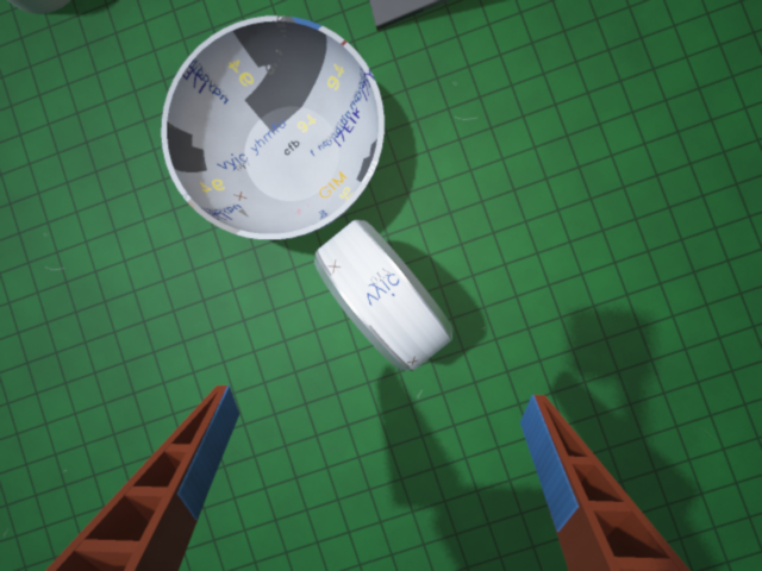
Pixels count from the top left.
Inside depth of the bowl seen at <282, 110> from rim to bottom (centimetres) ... 4
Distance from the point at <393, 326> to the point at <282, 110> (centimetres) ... 18
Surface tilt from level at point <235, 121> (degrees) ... 39
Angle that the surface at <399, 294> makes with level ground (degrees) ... 6
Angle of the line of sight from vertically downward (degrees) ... 3
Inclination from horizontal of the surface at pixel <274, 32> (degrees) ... 74
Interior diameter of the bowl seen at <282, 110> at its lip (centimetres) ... 13
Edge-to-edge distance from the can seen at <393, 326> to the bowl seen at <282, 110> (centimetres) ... 1
